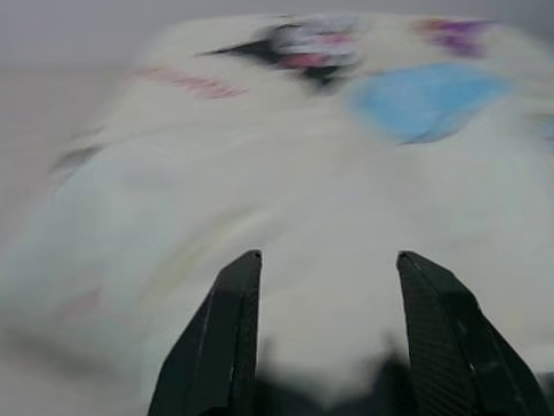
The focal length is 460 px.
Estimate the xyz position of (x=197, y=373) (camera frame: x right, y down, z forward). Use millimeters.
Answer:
(-12, 26, 72)

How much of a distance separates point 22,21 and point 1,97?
165 mm

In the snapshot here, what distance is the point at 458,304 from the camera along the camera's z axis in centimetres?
8.3

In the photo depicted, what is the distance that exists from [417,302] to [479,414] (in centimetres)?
3.0

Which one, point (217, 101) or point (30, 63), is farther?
point (30, 63)

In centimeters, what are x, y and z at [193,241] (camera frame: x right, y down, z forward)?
(-3.3, 1.4, 18.6)

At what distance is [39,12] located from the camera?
812 millimetres

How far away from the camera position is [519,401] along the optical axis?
6.8cm

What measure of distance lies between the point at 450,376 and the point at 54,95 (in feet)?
2.63

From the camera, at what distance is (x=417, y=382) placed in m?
0.09

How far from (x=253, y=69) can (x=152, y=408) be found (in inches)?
21.96

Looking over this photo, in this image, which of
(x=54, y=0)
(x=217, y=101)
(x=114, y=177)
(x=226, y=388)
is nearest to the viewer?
(x=226, y=388)

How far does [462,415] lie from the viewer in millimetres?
72

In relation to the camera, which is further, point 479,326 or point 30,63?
point 30,63

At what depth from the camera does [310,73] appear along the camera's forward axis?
58.8cm

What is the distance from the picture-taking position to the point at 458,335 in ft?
0.25

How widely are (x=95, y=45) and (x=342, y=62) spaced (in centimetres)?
47.2

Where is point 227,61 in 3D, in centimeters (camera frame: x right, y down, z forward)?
(-6.5, -19.3, 61.1)

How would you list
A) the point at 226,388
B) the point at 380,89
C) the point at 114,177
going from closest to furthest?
the point at 226,388 → the point at 114,177 → the point at 380,89

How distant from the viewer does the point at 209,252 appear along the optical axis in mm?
181

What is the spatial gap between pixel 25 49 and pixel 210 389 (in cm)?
93.8

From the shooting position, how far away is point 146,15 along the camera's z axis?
81.9 cm
